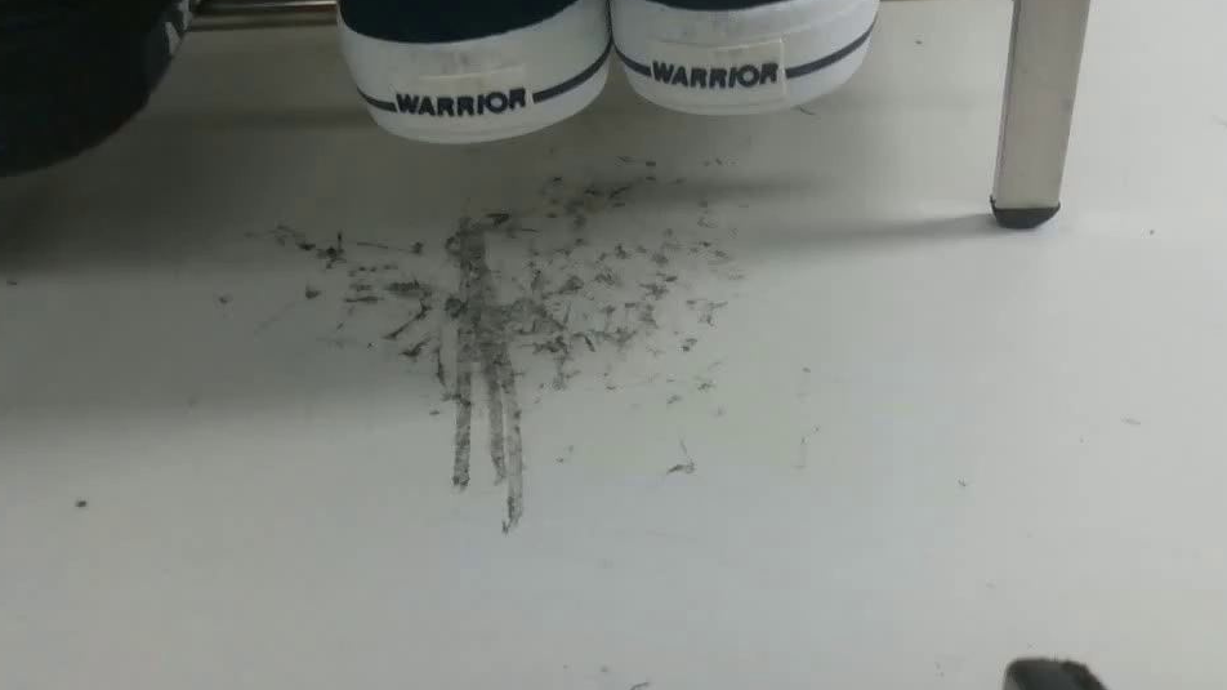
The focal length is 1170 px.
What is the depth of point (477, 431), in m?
0.328
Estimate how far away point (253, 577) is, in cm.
29.2
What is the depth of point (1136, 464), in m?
0.305
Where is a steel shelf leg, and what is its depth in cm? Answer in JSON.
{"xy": [1035, 108], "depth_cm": 35.8}
